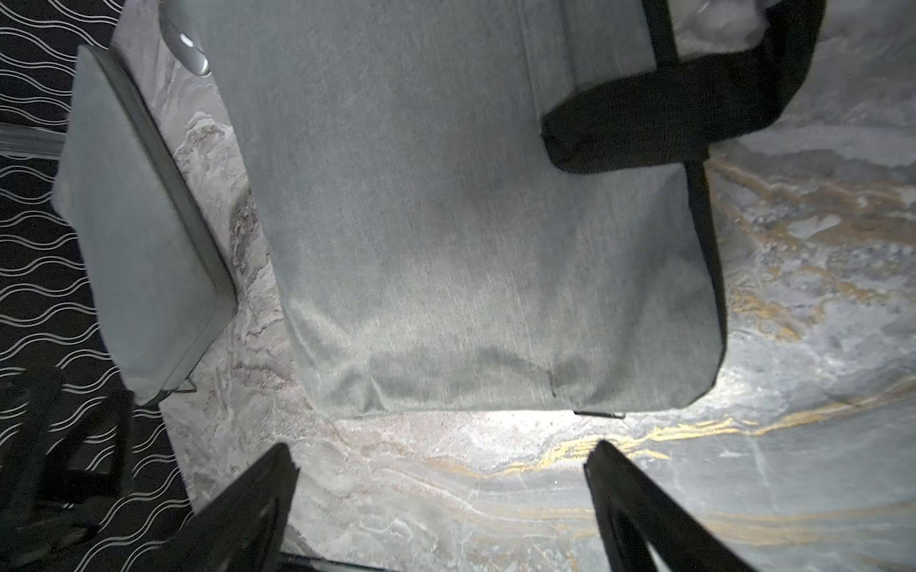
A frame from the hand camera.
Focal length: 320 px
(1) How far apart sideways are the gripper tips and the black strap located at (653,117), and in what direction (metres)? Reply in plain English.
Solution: The left/right displacement of the black strap located at (653,117) relative to the tool tip is 0.085 metres right.
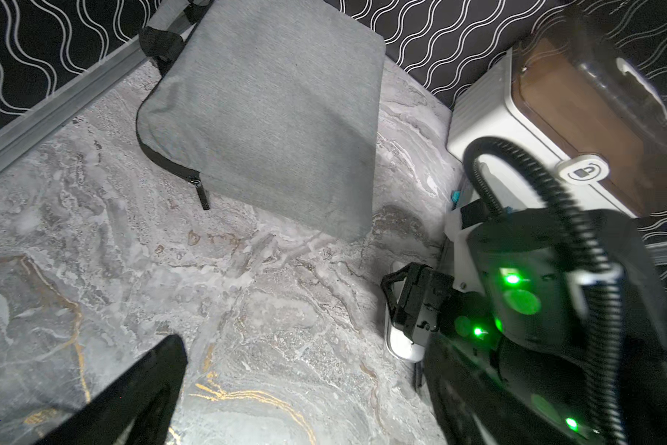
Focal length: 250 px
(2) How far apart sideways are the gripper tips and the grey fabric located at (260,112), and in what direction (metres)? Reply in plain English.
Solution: The left/right displacement of the grey fabric located at (260,112) relative to the tool tip is 0.060 metres left.
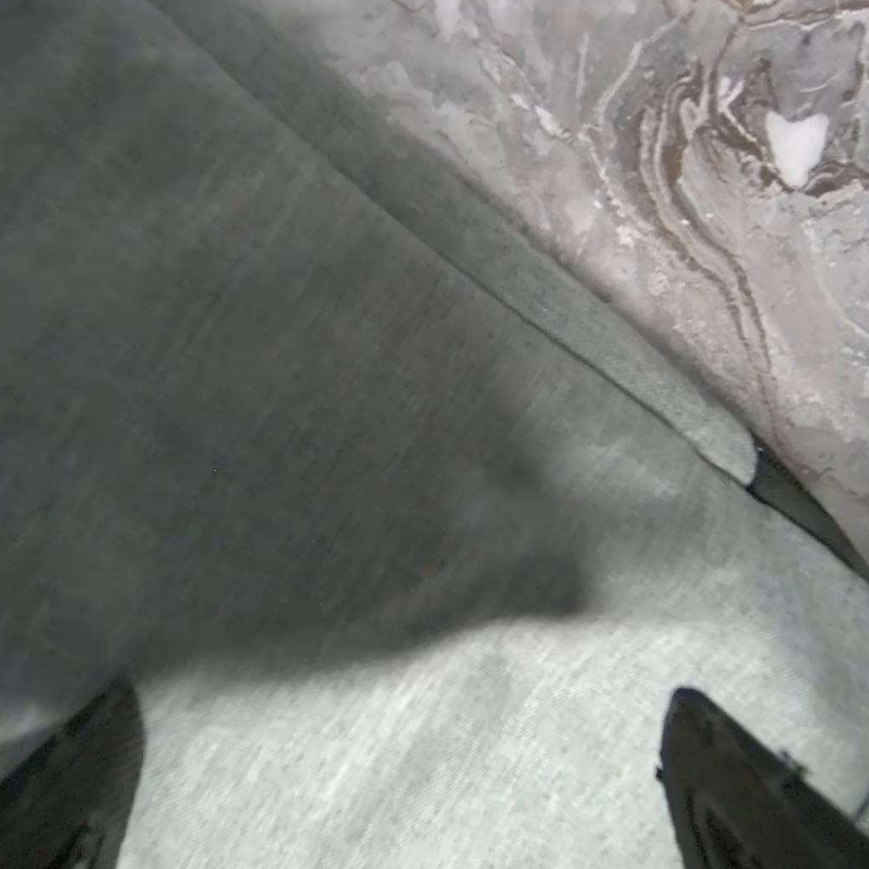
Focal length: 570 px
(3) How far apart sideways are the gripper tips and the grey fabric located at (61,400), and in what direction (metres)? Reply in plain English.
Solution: The left/right displacement of the grey fabric located at (61,400) relative to the tool tip is 0.055 metres left.
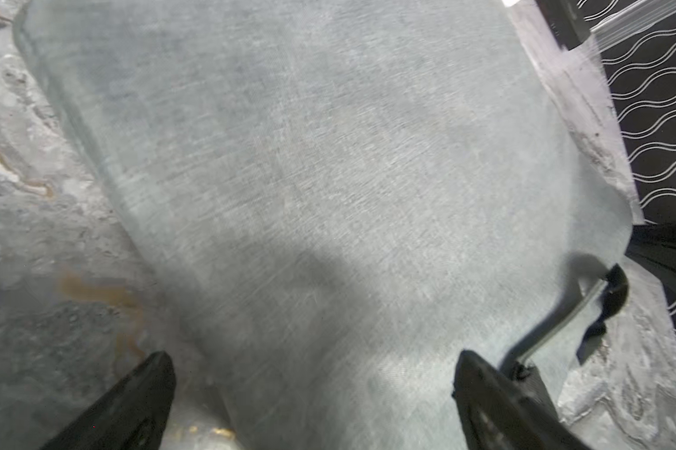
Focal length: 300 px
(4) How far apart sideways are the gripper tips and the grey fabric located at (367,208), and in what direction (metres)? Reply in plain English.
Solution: The left/right displacement of the grey fabric located at (367,208) relative to the tool tip is 0.024 metres right.
